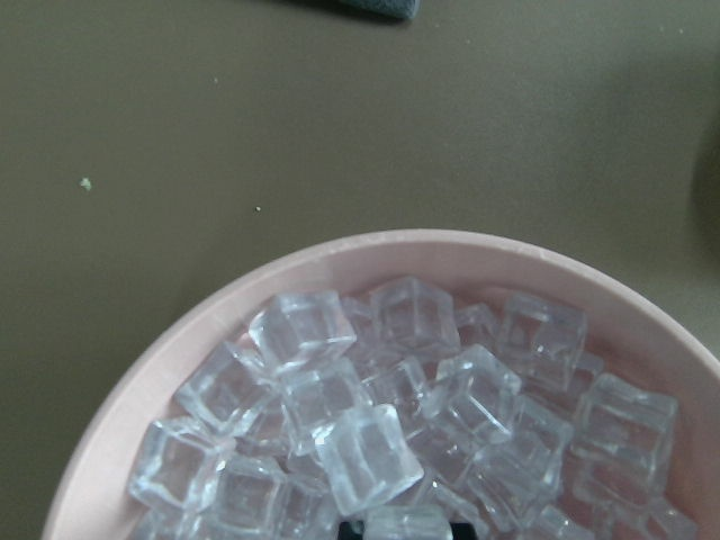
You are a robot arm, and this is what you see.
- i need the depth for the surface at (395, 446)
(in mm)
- 163 mm
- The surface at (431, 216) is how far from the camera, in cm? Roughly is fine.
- 24 cm
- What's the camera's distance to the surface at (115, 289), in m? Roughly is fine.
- 0.24 m
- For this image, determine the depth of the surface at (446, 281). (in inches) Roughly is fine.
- 7 in
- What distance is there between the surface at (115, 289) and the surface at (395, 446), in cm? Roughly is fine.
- 16 cm
